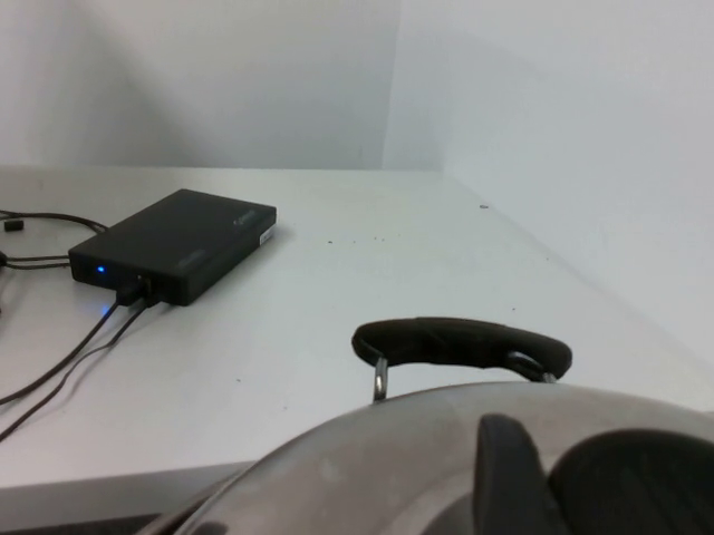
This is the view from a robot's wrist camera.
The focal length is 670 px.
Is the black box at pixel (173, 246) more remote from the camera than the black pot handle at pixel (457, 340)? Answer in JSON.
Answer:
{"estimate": true}
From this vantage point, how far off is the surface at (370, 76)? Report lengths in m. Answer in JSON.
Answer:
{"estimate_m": 1.077}
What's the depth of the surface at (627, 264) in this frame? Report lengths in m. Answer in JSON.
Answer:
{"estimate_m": 0.637}
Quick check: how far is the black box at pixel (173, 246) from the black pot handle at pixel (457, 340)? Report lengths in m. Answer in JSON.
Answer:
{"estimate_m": 0.407}
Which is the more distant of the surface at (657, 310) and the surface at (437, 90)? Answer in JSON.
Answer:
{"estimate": "surface at (437, 90)"}
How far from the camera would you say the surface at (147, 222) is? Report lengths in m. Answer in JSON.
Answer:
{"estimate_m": 0.656}
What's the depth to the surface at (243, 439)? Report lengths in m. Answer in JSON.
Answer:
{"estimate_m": 0.430}
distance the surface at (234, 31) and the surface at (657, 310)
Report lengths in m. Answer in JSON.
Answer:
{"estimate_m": 0.690}
